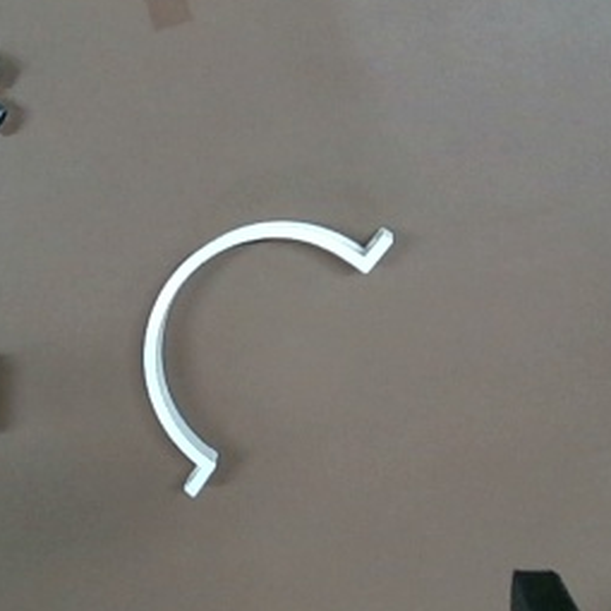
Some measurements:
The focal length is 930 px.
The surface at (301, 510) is 0.000 m above the tabletop.
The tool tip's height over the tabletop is 0.410 m.
